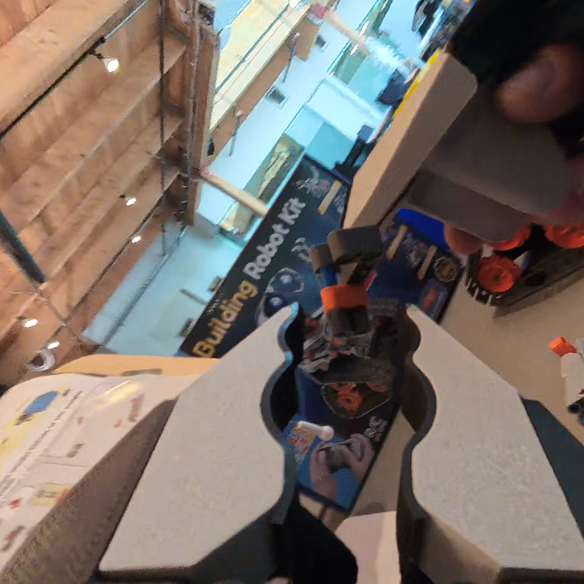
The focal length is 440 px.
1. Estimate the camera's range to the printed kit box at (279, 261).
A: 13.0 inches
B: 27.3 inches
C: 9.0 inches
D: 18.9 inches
D: 18.9 inches
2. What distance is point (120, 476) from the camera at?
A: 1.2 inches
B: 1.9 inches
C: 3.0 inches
C: 3.0 inches
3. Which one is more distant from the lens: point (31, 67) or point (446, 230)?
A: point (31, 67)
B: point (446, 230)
A: point (31, 67)
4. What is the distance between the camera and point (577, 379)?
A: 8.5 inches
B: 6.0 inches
A: 8.5 inches
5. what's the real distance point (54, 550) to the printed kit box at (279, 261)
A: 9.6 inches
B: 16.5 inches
B: 16.5 inches
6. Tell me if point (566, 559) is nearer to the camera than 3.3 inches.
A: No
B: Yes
B: Yes
